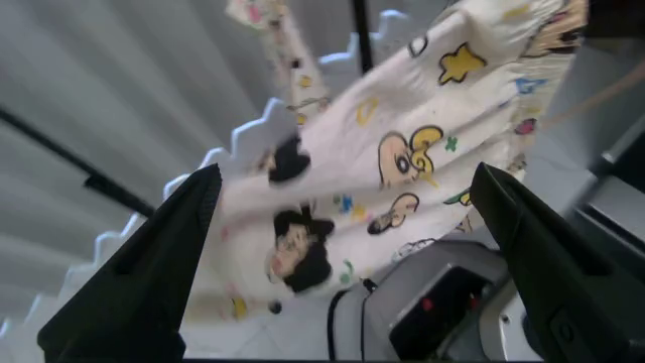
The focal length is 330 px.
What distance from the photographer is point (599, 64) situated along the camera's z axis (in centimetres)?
136.6

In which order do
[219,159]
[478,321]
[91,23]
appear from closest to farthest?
[478,321], [91,23], [219,159]

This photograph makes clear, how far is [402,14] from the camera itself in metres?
1.817

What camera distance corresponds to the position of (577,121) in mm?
1264

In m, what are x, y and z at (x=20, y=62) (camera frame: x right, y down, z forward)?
(-0.876, -0.351, 0.926)

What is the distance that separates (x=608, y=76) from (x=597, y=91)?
95 mm

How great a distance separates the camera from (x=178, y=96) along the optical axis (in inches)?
51.49

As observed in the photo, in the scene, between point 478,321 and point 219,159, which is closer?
point 478,321

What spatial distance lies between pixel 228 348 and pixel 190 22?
118.3cm

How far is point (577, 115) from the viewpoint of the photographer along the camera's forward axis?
4.183 feet

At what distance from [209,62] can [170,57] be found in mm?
155

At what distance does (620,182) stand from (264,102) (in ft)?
4.830

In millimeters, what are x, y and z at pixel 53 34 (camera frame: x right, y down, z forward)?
(-789, -435, 937)

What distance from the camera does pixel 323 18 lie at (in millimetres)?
1526

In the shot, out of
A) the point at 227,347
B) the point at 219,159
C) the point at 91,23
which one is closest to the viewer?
the point at 91,23

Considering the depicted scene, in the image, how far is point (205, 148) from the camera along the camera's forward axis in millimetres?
1569

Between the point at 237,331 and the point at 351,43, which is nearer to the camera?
the point at 237,331

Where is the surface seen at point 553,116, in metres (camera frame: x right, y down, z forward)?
(0.921, -0.267, 1.293)

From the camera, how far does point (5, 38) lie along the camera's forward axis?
87.8 centimetres

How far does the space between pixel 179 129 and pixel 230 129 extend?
0.254 m

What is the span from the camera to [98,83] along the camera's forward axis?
3.573 feet

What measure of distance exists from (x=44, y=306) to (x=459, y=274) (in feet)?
5.629

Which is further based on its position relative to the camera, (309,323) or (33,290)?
(33,290)
